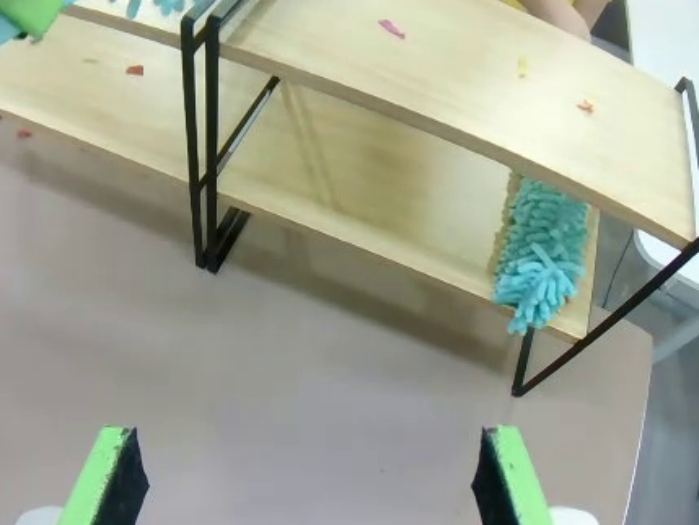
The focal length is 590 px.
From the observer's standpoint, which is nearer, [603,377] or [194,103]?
[194,103]

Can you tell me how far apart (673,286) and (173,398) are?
1.77 metres

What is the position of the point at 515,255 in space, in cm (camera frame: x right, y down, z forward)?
(15.8, -0.7, 54.4)

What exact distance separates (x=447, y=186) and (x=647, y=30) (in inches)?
39.48

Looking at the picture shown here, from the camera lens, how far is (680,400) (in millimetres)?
1729

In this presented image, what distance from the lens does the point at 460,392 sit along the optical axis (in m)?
0.67

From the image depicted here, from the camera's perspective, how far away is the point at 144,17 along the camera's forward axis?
1.336 ft

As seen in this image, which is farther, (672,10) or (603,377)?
(672,10)

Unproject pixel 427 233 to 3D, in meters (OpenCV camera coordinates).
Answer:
(0.077, -0.028, 0.576)

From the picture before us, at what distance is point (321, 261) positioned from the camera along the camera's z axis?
2.381ft

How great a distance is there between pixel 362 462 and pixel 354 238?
0.24 m

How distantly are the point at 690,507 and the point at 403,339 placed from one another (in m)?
1.51

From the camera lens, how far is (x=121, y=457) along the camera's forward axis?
115 millimetres

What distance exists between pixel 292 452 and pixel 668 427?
1.58 m

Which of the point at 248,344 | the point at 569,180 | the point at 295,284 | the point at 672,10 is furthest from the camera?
the point at 672,10

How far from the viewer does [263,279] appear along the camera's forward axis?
698 millimetres

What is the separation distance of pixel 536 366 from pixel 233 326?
1.238 ft

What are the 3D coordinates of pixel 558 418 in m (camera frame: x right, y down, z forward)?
(0.261, 0.190, 0.681)

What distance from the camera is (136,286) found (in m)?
0.66

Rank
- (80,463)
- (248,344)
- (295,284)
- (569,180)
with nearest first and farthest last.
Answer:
(569,180), (80,463), (248,344), (295,284)

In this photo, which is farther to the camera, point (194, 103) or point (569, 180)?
point (194, 103)

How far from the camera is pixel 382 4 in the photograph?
46.1 cm

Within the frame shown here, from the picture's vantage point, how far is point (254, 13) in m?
0.42
